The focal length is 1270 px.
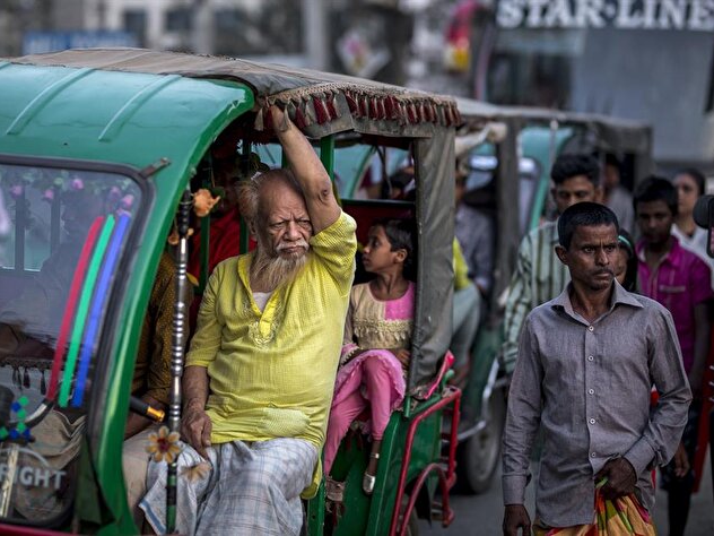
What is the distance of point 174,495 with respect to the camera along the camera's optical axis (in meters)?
3.69

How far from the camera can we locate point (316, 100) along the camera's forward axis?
419 centimetres

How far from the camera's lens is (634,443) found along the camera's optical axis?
4.18m

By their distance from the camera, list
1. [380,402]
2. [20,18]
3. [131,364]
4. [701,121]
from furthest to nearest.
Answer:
[20,18], [701,121], [380,402], [131,364]

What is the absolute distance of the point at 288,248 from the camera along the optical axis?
13.9 feet

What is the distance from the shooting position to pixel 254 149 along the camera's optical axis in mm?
5043

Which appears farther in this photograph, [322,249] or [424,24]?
[424,24]

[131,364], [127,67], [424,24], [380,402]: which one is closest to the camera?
[131,364]

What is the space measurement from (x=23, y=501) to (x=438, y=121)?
8.43ft

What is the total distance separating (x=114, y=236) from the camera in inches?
138

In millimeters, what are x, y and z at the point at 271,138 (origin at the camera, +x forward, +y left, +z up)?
(4814, 324, 492)

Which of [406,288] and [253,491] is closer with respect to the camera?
[253,491]

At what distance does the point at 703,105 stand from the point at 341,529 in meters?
10.3

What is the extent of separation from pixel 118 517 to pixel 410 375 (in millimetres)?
1962

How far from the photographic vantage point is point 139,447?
397 cm

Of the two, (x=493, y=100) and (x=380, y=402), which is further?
(x=493, y=100)

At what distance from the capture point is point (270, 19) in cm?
4029

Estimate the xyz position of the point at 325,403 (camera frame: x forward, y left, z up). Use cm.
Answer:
(427, 10, -46)

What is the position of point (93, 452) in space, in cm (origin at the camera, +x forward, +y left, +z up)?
(334, 70, -49)

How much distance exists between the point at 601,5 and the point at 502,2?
1163 mm

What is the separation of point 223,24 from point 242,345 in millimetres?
39369

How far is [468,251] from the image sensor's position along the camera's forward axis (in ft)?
27.4

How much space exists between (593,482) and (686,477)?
218 cm
